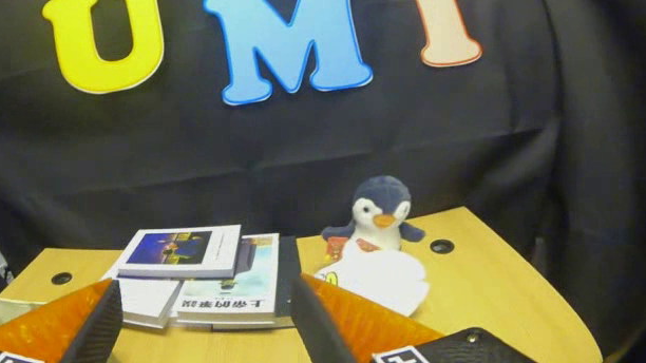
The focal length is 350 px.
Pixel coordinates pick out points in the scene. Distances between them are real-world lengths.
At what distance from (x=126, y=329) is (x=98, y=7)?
2.632 feet

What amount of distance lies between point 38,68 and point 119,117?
0.279 meters

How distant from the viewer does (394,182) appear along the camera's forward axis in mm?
560

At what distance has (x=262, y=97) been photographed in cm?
73.2

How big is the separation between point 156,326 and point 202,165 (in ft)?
1.470

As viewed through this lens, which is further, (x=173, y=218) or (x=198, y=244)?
(x=173, y=218)

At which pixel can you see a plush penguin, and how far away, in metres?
(378, 213), 0.556 metres

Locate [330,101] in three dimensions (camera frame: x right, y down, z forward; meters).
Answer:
(0.023, -0.200, 0.757)

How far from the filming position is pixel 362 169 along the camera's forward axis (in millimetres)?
820

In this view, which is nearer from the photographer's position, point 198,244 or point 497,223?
point 198,244

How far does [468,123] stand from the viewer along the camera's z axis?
31.44 inches

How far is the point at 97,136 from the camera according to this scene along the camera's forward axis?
27.41 inches

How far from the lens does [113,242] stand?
81.1 cm

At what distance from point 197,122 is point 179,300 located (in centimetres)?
45.4

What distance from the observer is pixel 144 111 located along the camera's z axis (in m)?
0.697

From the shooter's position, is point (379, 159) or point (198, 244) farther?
point (379, 159)

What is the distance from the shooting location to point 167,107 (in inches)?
27.74

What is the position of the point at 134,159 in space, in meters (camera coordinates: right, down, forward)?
(-0.445, -0.055, 0.736)
